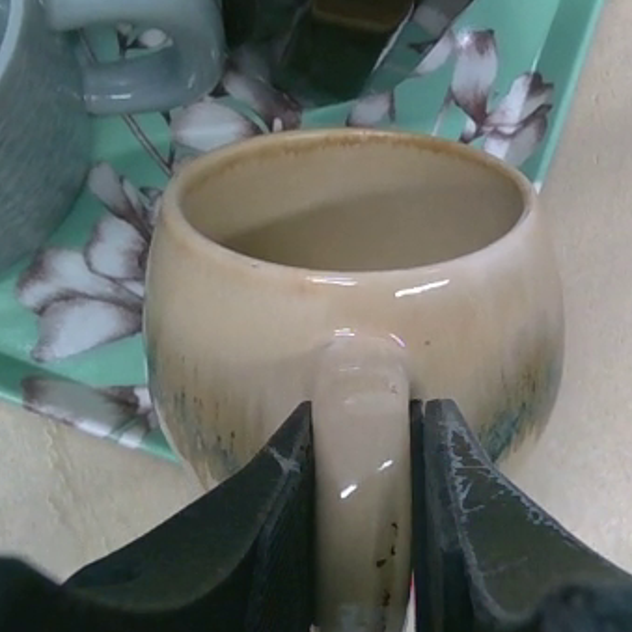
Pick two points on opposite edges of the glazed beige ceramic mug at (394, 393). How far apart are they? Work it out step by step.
Physical span ≈ 8.7 cm
Edge pixels: (153, 393), (556, 393)
Span in pixels = 556 - 153 = 403 px
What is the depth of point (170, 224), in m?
0.163
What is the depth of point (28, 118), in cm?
17.8
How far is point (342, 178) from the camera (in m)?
0.214
